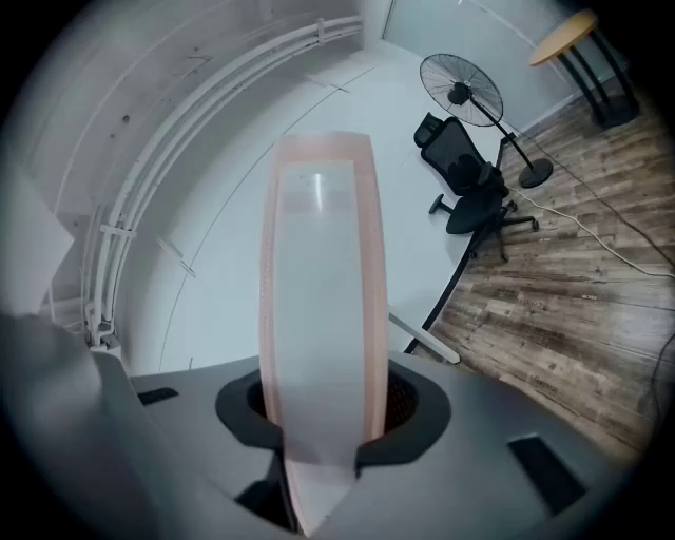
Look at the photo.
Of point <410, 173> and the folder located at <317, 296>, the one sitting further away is point <410, 173>.
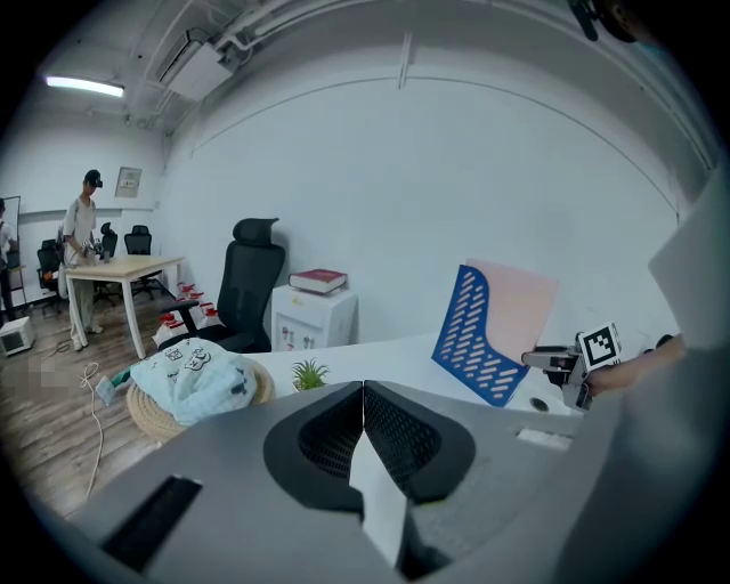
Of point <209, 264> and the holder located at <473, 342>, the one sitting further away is point <209, 264>.
